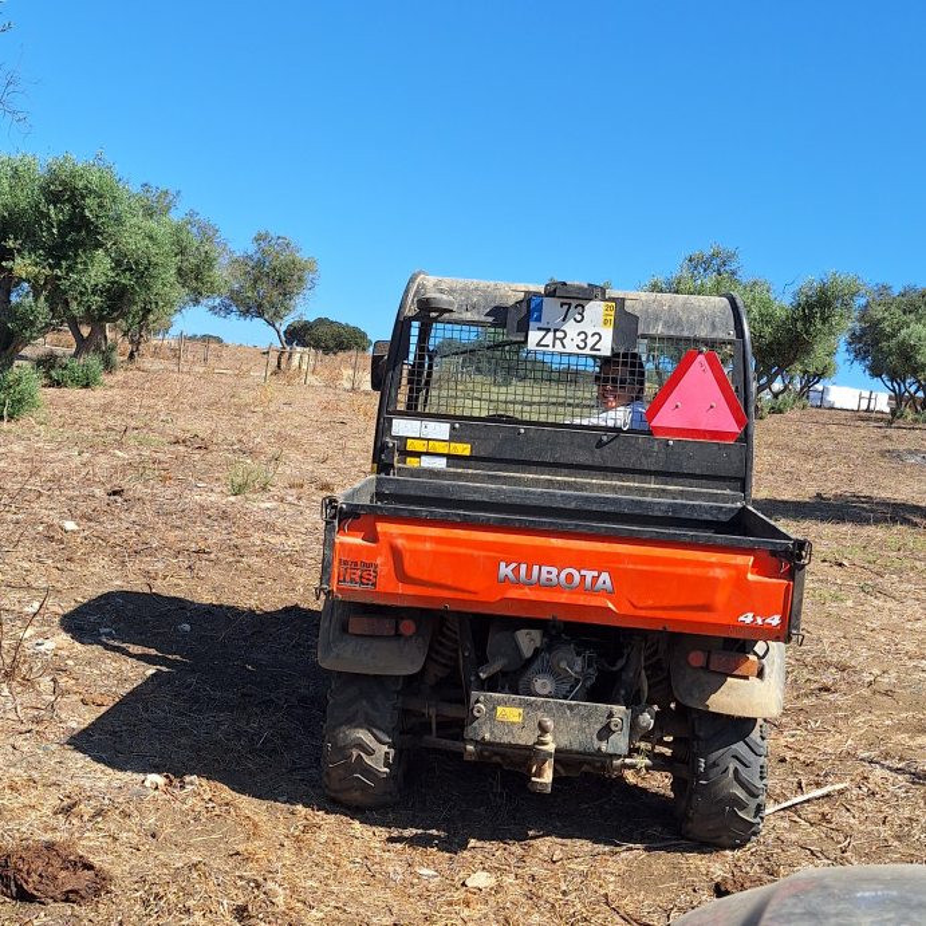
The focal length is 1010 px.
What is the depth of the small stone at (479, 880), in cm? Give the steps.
Endpoints: (464, 880), (494, 884)
Physical size ≈ 12.2 cm
Size in the image = √((494 − 464)² + (884 − 880)²) = 30 px
Depth = focal length × physical size / size in the image = 1010 × 12.2 / 30 = 410.7 cm
